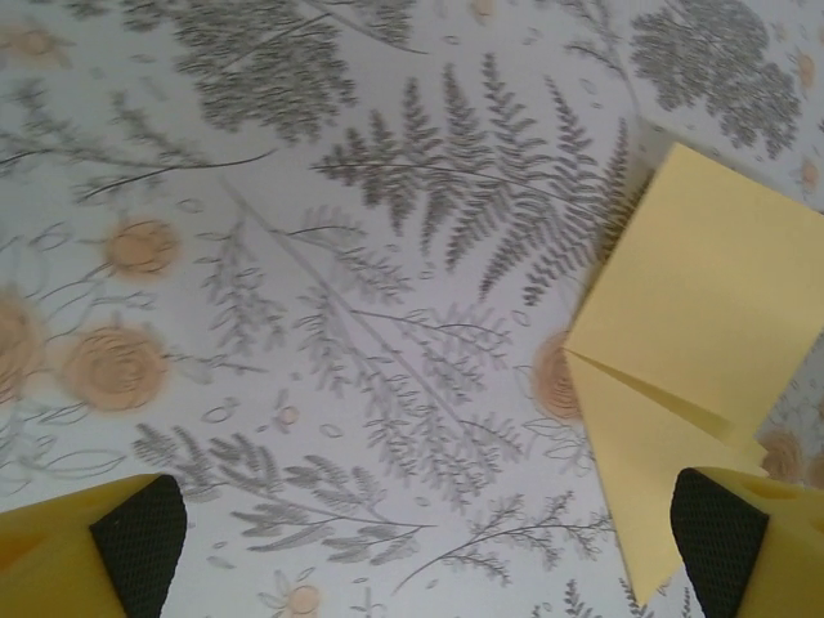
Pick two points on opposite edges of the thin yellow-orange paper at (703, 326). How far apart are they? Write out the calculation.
Actual size ≈ 15.6 cm
Edge pixels: (611, 511), (771, 191)
Size in the image = √((771 − 611)² + (511 − 191)²) = 358 px
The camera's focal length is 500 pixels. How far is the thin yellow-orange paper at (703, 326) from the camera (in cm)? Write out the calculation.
Distance = focal length × actual size ÷ size in the image = 500 × 15.6 ÷ 358 = 21.8 cm
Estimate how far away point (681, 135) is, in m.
0.245
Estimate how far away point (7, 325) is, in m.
0.149
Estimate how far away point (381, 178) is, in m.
0.190
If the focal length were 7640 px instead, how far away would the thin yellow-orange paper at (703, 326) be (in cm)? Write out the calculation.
Distance = focal length × actual size ÷ size in the image = 7640 × 15.6 ÷ 358 = 332.9 cm
